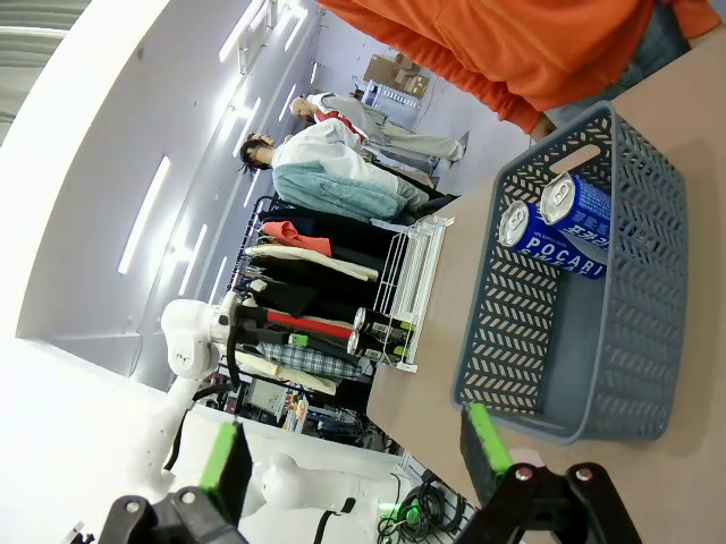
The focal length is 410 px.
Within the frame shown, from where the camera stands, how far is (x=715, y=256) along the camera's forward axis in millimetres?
280

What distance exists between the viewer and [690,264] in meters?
0.313

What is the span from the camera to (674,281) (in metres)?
0.310

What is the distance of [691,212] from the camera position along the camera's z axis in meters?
0.318

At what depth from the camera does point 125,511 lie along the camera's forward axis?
0.255 ft

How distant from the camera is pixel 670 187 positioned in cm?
32.9

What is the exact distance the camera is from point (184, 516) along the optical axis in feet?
0.260

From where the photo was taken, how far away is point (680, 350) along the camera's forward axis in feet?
0.978

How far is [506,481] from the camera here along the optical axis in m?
0.090
